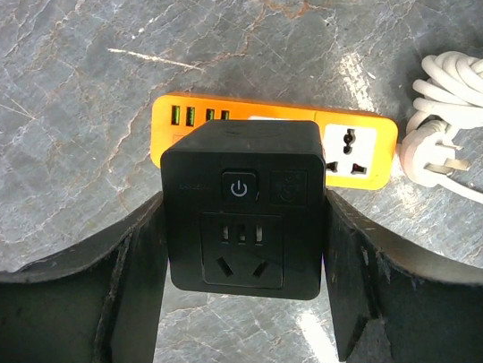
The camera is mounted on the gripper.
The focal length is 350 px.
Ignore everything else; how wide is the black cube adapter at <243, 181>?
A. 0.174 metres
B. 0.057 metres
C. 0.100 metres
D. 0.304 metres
B
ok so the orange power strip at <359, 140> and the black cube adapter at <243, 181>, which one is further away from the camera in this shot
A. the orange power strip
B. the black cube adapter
A
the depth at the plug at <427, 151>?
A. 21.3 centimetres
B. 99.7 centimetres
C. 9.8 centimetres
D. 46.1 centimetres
A
